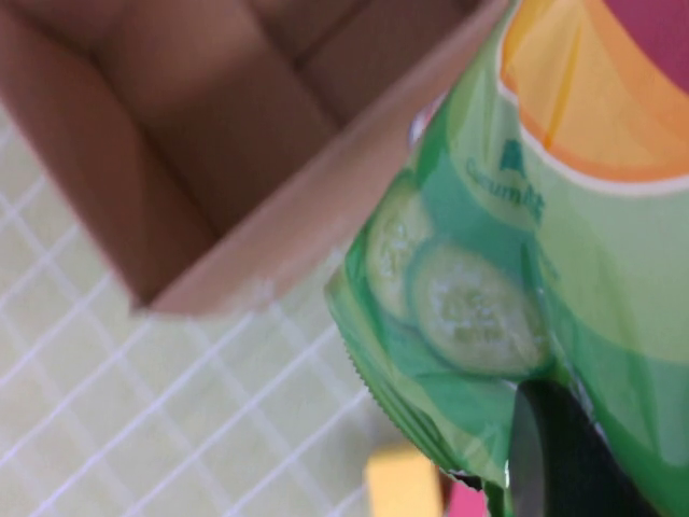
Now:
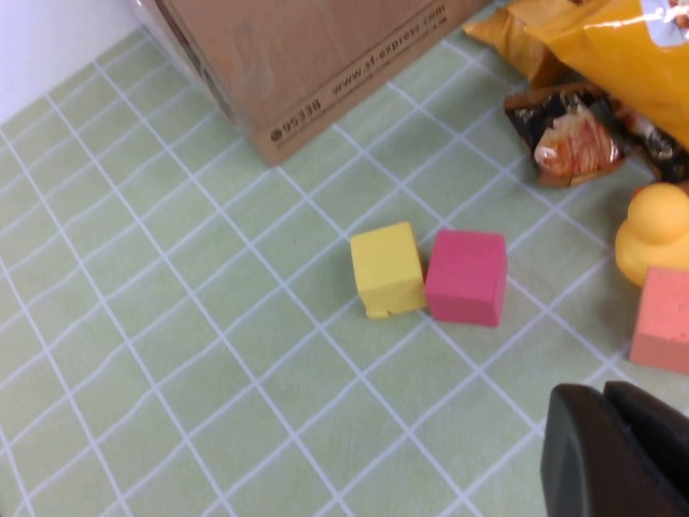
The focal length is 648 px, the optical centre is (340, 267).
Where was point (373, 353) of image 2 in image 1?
out of view
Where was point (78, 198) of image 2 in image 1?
[22, 326]
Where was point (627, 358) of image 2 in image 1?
out of view
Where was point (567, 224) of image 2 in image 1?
hidden
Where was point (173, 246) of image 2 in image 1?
[149, 405]
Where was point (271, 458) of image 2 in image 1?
out of view
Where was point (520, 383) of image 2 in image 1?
out of view
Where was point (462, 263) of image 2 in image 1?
out of view
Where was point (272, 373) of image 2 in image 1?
out of view
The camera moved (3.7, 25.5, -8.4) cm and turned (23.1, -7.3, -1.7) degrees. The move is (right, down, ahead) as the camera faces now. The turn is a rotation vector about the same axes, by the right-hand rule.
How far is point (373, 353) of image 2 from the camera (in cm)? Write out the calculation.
Same point in image 1: out of view, so can't triangulate
Depth by eye ≈ 36.1 cm
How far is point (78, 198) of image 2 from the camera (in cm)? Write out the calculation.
Same point in image 1: (22, 326)
Lens distortion: small
With the camera's turn undone = (22, 326) rotated by (-23.1, 7.3, 1.7) degrees = (82, 594)
Parallax in y = 594 - 198 = 396 px
Pixels from centre = 594 - 267 = 327 px
Depth = (focal length * move down - pixels from centre * move ahead) / parallax = (648 * 25.5 - 327 * (-8.4)) / 396 = (16524 - (-2746.8)) / 396 = 19270.8 / 396 = 48.7 cm
